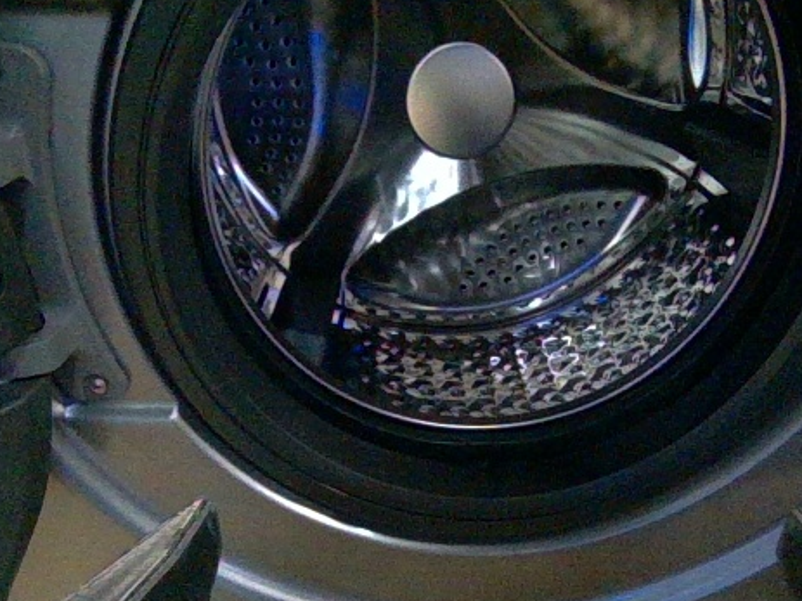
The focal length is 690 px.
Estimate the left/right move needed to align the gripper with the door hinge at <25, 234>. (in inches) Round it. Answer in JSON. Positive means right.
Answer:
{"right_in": -7}
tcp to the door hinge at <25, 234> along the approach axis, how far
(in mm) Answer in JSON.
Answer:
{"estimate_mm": 222}
